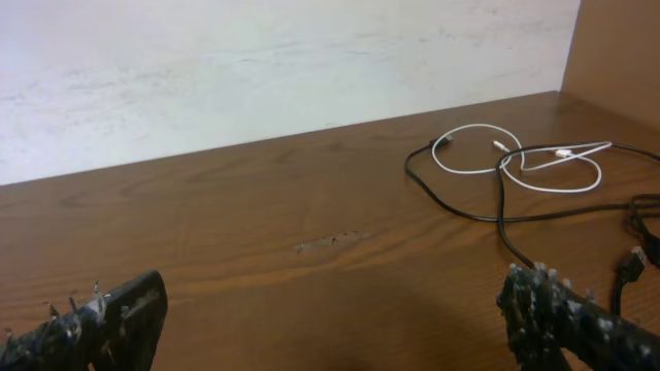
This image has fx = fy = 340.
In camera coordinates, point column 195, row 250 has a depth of 368 millimetres.
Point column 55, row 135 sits 555 millimetres from the camera.
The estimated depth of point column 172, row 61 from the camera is 524 millimetres.
